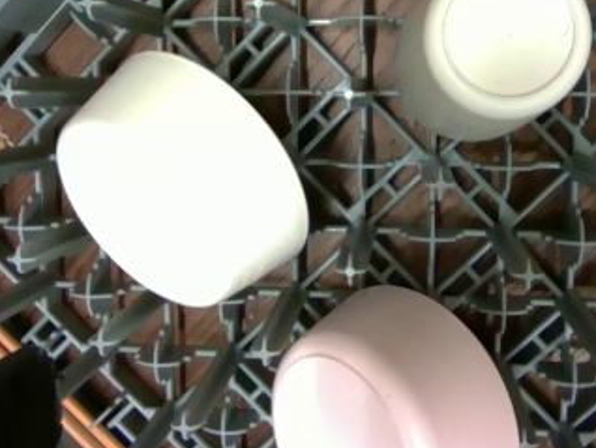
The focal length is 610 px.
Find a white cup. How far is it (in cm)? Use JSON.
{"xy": [182, 182], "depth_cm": 23.3}
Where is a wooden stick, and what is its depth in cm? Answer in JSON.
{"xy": [102, 445], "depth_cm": 35.1}
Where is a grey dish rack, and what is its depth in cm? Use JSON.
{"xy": [448, 218], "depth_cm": 33.9}
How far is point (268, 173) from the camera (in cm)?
24.5
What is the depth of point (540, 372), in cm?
34.1
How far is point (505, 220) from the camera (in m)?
0.332
